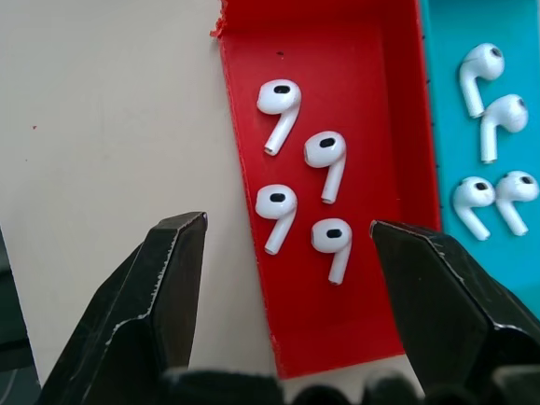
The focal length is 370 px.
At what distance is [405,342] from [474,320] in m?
0.024

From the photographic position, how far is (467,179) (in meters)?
0.168

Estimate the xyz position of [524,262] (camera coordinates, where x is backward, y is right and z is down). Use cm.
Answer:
(-17.6, 12.2, 2.9)

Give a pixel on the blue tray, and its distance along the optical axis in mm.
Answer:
[519, 272], 176 mm

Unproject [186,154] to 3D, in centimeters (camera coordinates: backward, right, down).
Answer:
(-16.3, -3.7, -2.1)

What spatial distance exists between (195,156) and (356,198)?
7.5 centimetres

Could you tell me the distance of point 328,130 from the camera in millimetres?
163

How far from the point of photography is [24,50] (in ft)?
0.504

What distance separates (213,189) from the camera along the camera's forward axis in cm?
16.5

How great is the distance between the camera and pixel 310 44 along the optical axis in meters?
0.159

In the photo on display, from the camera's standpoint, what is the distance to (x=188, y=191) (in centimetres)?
16.4

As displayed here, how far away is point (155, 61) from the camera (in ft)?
0.521

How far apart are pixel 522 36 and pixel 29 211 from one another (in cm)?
23.3

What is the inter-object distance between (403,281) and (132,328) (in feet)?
0.187

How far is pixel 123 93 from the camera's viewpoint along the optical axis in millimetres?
159

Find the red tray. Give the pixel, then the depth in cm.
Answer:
(249,188), 16.4 cm
